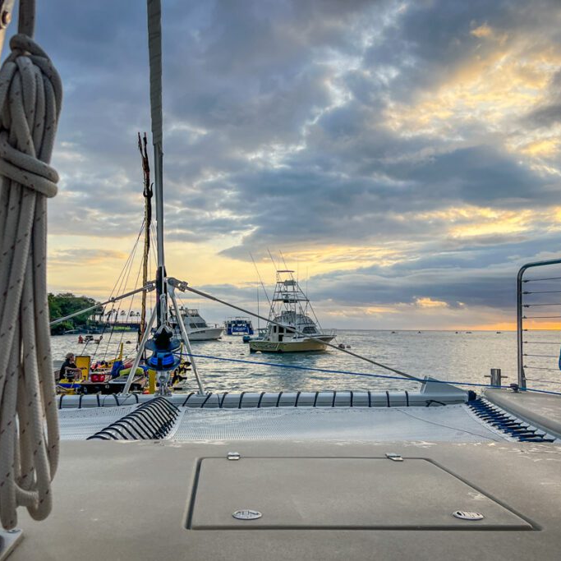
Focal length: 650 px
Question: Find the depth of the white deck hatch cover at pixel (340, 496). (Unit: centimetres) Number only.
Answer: 138.7

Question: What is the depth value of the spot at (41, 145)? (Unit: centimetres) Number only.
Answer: 102.4

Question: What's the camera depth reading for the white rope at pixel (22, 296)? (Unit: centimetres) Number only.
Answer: 100.0

